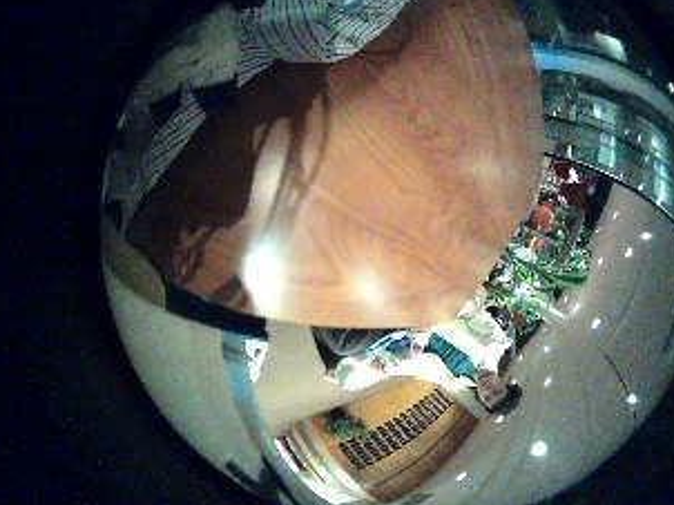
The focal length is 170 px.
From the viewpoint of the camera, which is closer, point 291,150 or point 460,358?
point 291,150

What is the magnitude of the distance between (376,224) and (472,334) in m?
0.840

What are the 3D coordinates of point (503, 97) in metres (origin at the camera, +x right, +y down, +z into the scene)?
(0.193, -0.201, 0.080)

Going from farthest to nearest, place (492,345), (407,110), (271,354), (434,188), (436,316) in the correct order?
1. (271,354)
2. (492,345)
3. (436,316)
4. (434,188)
5. (407,110)

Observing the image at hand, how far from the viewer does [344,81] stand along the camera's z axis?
0.236 ft

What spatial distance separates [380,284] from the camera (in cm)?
18.3

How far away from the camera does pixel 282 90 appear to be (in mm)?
69

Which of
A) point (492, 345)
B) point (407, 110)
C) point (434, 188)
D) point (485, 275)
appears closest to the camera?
point (407, 110)

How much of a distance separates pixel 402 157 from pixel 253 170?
0.345 feet

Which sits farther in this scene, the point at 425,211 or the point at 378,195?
the point at 425,211

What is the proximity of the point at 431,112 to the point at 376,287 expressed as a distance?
0.180m

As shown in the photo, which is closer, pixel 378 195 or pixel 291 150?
pixel 291 150

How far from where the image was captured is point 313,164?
0.099m

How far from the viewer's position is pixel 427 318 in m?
0.300

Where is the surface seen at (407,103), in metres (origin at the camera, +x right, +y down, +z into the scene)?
(0.042, -0.108, 0.085)

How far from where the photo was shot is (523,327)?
239.0 cm

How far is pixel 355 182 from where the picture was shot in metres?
0.113

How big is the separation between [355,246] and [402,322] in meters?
0.194

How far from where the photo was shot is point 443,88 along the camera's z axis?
0.255 ft

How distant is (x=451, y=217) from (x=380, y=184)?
11.6cm

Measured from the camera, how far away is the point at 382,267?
0.169m

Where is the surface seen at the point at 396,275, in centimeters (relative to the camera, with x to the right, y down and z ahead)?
(6.6, 2.8, 18.5)

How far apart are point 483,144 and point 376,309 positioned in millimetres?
249
